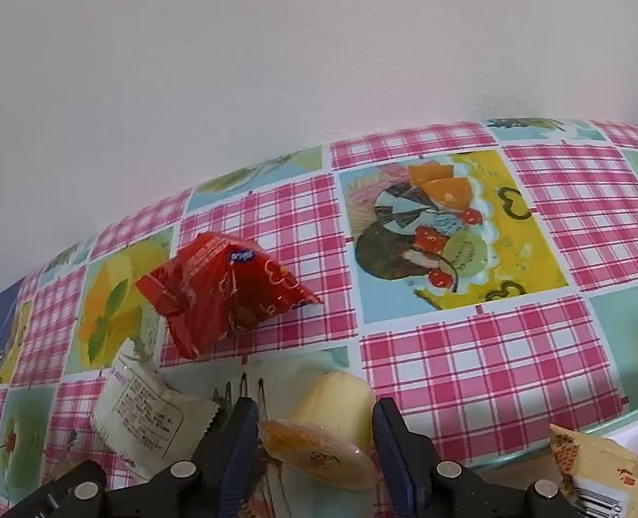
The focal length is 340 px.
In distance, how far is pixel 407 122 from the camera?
0.829ft

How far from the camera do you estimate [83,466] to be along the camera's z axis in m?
0.121

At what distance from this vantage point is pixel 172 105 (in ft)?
0.788

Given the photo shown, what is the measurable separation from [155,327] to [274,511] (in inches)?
5.65

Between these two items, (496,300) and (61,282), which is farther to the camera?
(61,282)

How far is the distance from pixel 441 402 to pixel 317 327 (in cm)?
7.3

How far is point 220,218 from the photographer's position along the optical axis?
0.241 m

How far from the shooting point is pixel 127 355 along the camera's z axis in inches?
6.82

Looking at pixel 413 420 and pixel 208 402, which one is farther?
pixel 208 402

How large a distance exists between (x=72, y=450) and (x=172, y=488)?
18.7 centimetres

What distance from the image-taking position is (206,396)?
161mm

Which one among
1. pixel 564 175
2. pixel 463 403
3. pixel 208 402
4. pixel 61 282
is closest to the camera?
pixel 463 403

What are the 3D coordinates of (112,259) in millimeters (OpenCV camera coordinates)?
(-189, -7, 267)

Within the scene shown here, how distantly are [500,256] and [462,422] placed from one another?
93mm

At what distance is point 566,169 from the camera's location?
18.9 centimetres

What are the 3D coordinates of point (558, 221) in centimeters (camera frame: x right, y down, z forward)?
(14.6, -3.0, 16.9)

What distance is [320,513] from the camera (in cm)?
10.9

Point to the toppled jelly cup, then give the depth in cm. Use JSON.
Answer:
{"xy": [328, 431], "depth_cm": 9.8}
